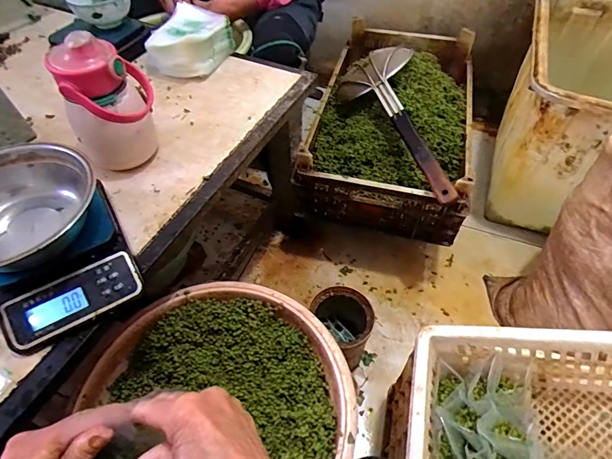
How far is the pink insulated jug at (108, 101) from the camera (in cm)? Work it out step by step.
Endpoints: (75, 30), (134, 168)
Real span ≈ 22.3 cm
Span in pixels = √((134 − 75)² + (168 − 30)²) = 150 px
Focal length ≈ 390 px
Depth = focal length × real span / span in pixels = 390 × 22.3 / 150 = 58.0 cm
